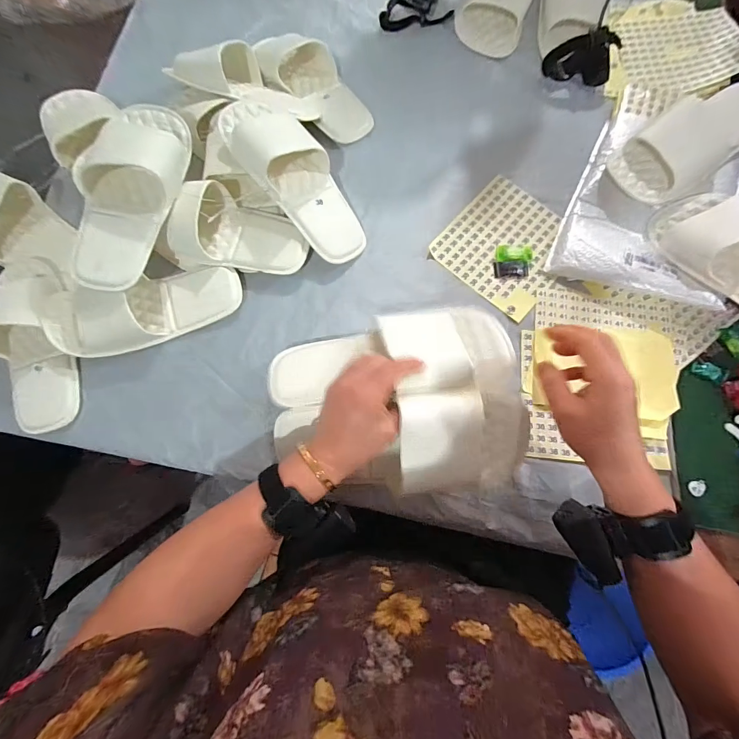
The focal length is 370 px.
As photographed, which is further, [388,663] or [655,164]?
[655,164]

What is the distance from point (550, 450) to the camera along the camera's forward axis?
42.5cm

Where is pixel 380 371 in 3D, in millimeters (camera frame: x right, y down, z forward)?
(10, 2, 343)

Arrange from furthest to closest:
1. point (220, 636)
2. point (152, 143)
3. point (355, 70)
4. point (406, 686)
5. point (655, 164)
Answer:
point (355, 70), point (655, 164), point (152, 143), point (220, 636), point (406, 686)

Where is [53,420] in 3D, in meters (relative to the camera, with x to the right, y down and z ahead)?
(-0.393, 0.064, 0.457)

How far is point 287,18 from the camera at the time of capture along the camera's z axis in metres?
0.60

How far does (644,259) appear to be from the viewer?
0.46 meters

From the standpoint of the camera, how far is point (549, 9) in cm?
57.4

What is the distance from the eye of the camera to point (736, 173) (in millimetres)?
498

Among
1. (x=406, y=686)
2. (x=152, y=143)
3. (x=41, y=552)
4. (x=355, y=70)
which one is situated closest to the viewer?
(x=406, y=686)

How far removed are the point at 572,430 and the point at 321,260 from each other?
1.158 ft

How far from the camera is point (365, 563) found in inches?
14.77

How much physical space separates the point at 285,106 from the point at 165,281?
1.026ft

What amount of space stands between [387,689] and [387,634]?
0.133ft

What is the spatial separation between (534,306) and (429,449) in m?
0.26

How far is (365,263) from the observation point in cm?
49.1

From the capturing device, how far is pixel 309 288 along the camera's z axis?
0.48 metres

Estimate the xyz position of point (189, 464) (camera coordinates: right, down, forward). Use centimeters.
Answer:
(-22.0, 11.6, 44.8)

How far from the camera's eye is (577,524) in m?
0.32

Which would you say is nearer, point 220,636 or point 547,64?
point 220,636

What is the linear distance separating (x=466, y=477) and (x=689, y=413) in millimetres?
301

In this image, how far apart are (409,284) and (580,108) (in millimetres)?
398

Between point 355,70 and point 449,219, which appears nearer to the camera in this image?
point 449,219
